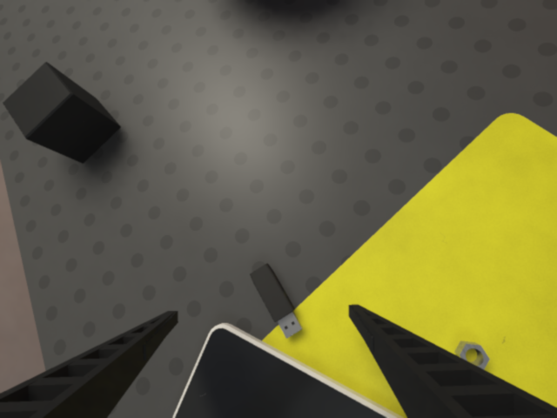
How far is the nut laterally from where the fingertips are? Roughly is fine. right by 12 centimeters
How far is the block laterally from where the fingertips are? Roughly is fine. left by 16 centimeters
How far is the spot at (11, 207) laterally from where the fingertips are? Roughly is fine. left by 24 centimeters
